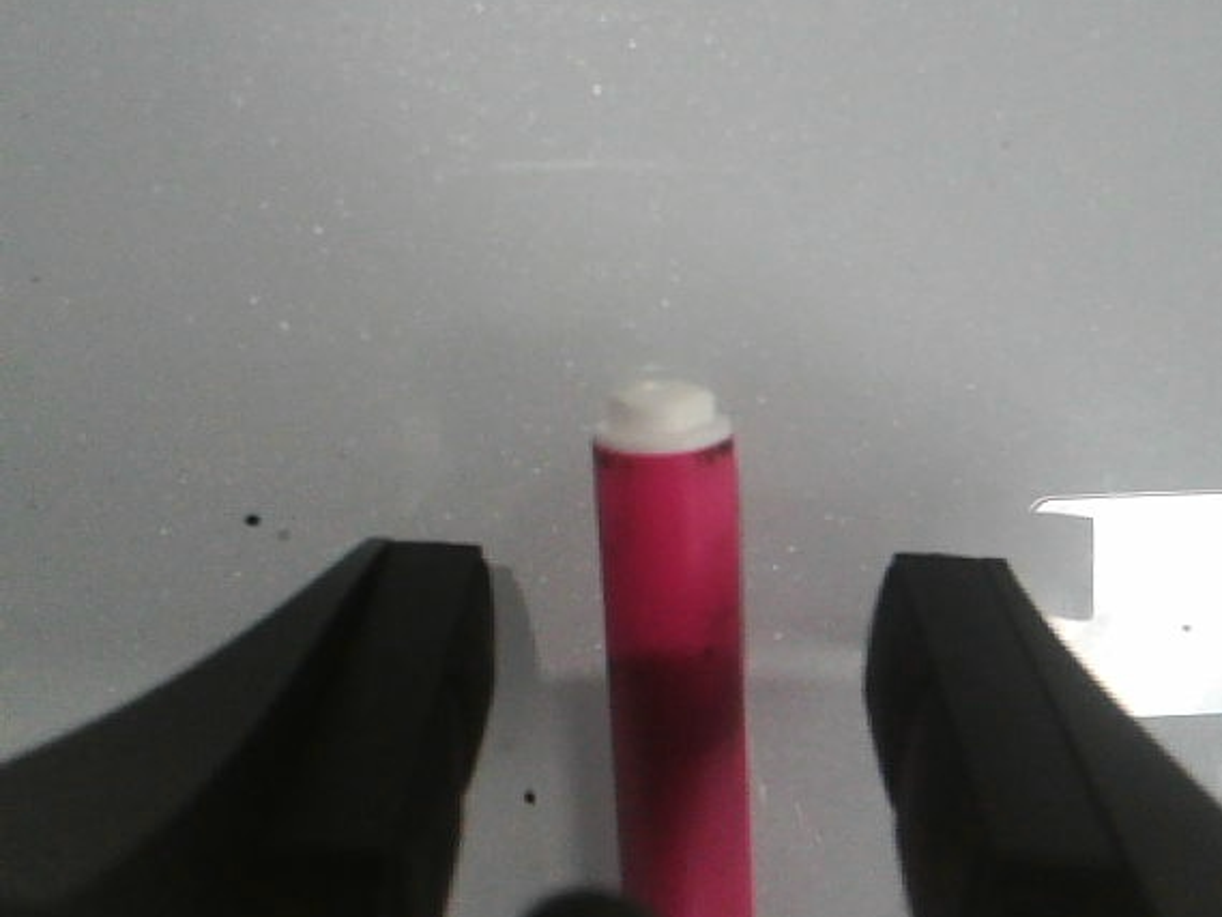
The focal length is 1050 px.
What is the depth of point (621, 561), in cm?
11.6
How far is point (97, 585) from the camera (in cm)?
12.6
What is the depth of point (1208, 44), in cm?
11.9
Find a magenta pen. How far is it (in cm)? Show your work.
Location: (660, 445)
Edges: (609, 670), (742, 661)
Size in pixels = √((742 − 609)² + (670 − 661)²) = 133 px
Real size ≈ 1.5 cm
Depth = focal length × real size ÷ size in pixels = 1050 × 1.5 ÷ 133 = 11.8 cm
